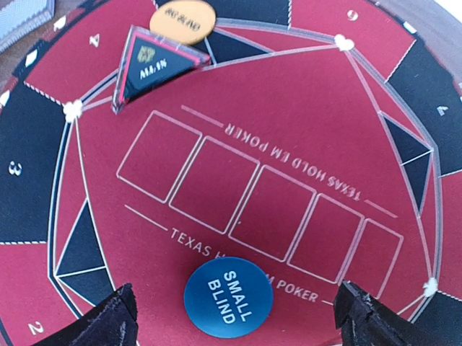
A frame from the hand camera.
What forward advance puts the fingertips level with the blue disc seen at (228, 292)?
About 2 centimeters along the axis.
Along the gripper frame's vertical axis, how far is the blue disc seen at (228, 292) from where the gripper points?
Shift 2 centimeters down.
